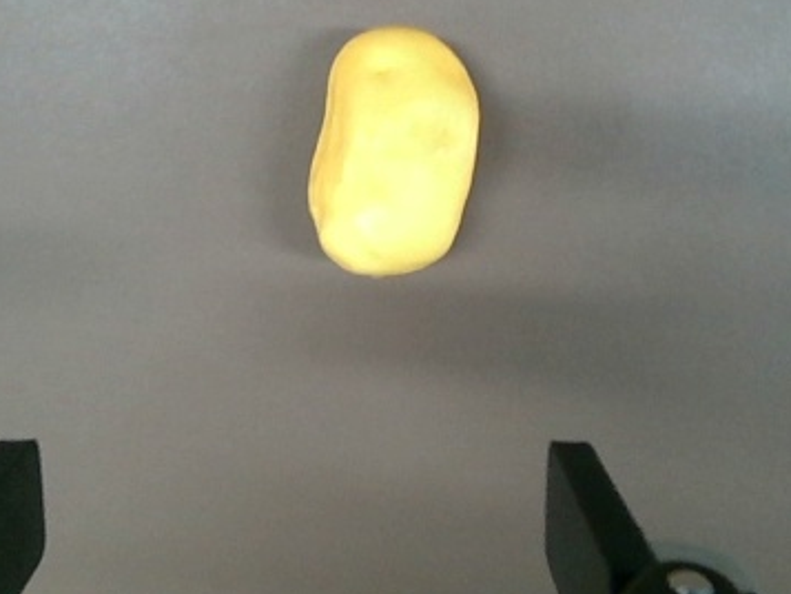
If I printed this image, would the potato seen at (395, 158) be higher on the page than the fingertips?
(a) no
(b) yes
(b)
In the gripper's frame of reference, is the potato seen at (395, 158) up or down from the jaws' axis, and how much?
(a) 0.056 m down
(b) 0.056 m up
(b)
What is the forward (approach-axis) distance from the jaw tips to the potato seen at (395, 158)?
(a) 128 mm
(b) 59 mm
(a)
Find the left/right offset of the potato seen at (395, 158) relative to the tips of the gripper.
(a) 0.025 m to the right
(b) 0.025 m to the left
(a)
